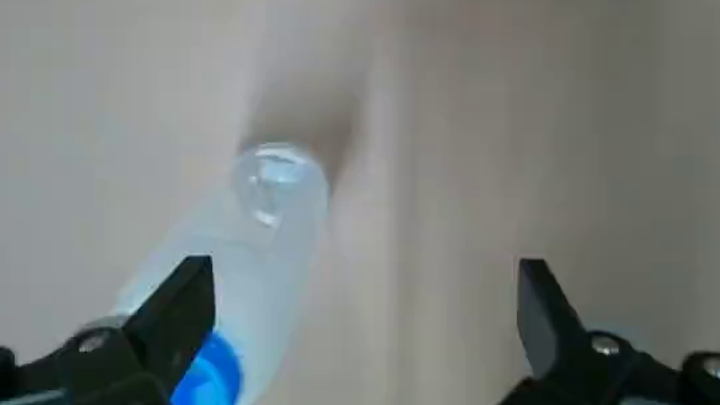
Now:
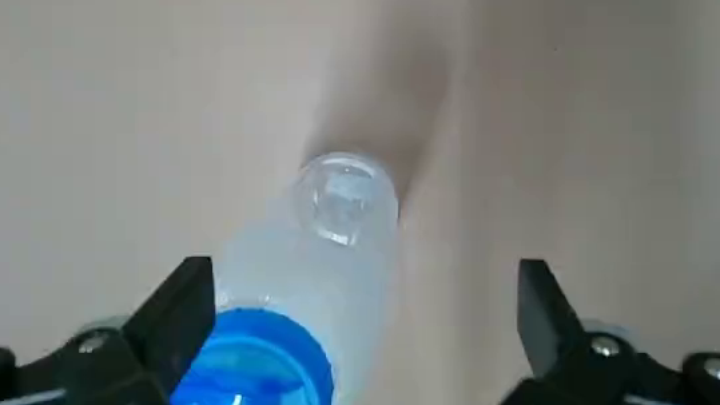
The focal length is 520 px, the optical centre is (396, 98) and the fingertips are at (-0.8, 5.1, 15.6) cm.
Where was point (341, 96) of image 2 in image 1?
[268, 91]
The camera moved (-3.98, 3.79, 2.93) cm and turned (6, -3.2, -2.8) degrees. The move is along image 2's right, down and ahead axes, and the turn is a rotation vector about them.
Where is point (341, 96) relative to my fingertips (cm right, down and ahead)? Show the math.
Match in image 1: (268, 91)
Lens distortion: small
Corrected for the turn = (268, 91) rotated by (-6, 3.2, 2.8) degrees = (297, 140)
Parallax in x = 297 − 341 = -44 px
Pixels from centre = 297 − 396 = -99 px
Depth = (focal length × move right − pixels from centre × move ahead) / parallax = (520 × (-3.98) − (-99) × 2.93) / (-44) = (-2069.6 − (-290.07)) / (-44) = -1779.53 / (-44) = 40.4 cm
Right of the camera = (x − centre x) × depth / focal length = (341 − 396) × 40.4 / 520 = -4.3 cm
Down from the camera = (y − centre y) × depth / focal length = (96 − 98) × 40.4 / 520 = -0.2 cm
From the fingertips = (right, down, depth) − fingertips = (-4.3, -0.2, 40.4) − (-0.8, 5.1, 15.6) = (-3.5, -5.3, 24.8) cm
Between the fingers? no
